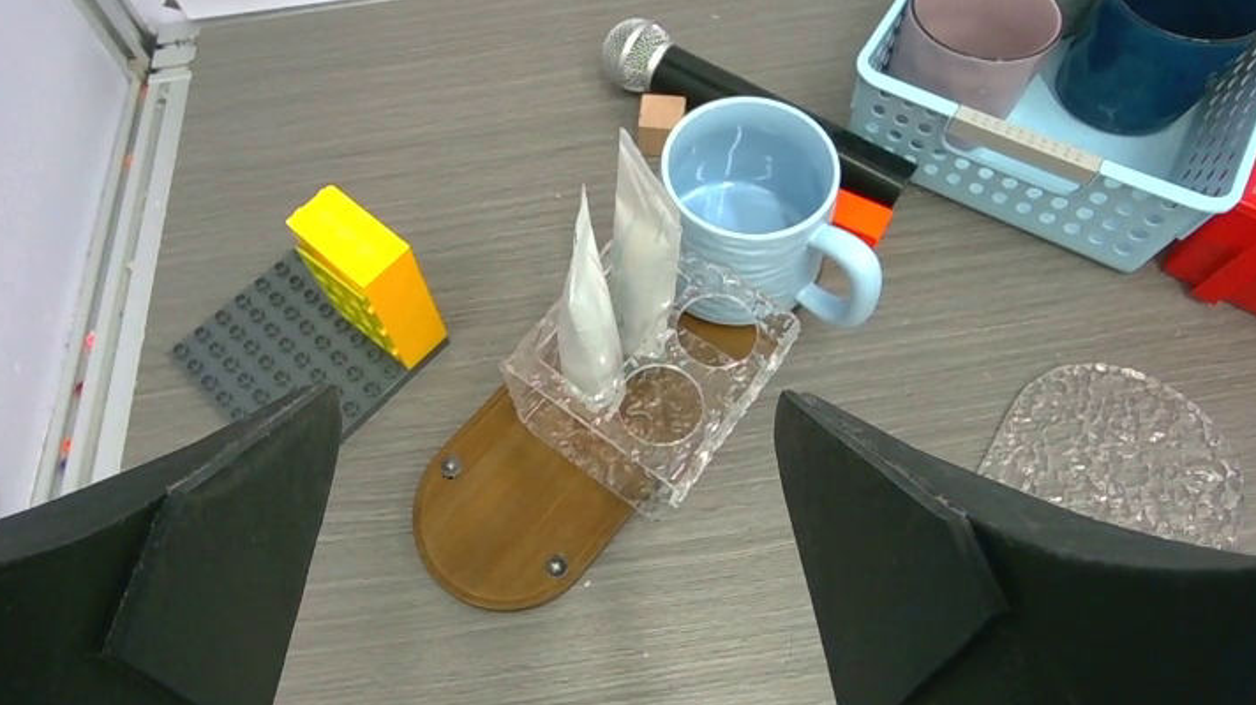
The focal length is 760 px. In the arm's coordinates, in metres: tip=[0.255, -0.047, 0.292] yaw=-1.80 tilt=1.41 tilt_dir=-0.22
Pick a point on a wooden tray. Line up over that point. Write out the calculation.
Wooden tray: pixel (500, 524)
Going straight down, the gripper lands at: (600, 627)
Offset right in the image ~ -0.049 m
Offset up in the image ~ 0.047 m
Image right, in the arm's axes = (cos(yaw), sin(yaw)) = (cos(-1.80), sin(-1.80)) = (-0.227, -0.974)
Image up, in the arm's axes = (-sin(yaw), cos(yaw)) = (0.974, -0.227)
Move = offset right * image right + offset up * image up = -0.049 * (-0.227, -0.974) + 0.047 * (0.974, -0.227) = (0.057, 0.037) m
New position = tip + move = (0.255, -0.047) + (0.057, 0.037) = (0.312, -0.010) m
Distance to move = sqrt(0.057**2 + 0.037**2) = 0.068 m
Lined up before moving (within 0.02 m)? 0.068 >= 0.02, so no
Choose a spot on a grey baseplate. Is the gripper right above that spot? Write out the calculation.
Grey baseplate: pixel (244, 353)
Going straight down, the gripper lands at: (600, 627)
Offset right in the image ~ -0.216 m
Offset up in the image ~ 0.160 m
Image right, in the arm's axes = (cos(yaw), sin(yaw)) = (cos(-1.80), sin(-1.80)) = (-0.227, -0.974)
Image up, in the arm's axes = (-sin(yaw), cos(yaw)) = (0.974, -0.227)
Move = offset right * image right + offset up * image up = -0.216 * (-0.227, -0.974) + 0.160 * (0.974, -0.227) = (0.205, 0.174) m
New position = tip + move = (0.255, -0.047) + (0.205, 0.174) = (0.460, 0.127) m
Distance to move = sqrt(0.205**2 + 0.174**2) = 0.269 m
Lined up (within 0.02 m)? 0.269 >= 0.02, so no
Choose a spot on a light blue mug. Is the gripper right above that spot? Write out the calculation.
Light blue mug: pixel (750, 203)
Going straight down, the gripper lands at: (600, 627)
Offset right in the image ~ 0.101 m
Offset up in the image ~ 0.235 m
Image right, in the arm's axes = (cos(yaw), sin(yaw)) = (cos(-1.80), sin(-1.80)) = (-0.227, -0.974)
Image up, in the arm's axes = (-sin(yaw), cos(yaw)) = (0.974, -0.227)
Move = offset right * image right + offset up * image up = 0.101 * (-0.227, -0.974) + 0.235 * (0.974, -0.227) = (0.206, -0.152) m
New position = tip + move = (0.255, -0.047) + (0.206, -0.152) = (0.461, -0.199) m
Distance to move = sqrt(0.206**2 + (-0.152)**2) = 0.256 m
Lined up (within 0.02 m)? 0.256 >= 0.02, so no
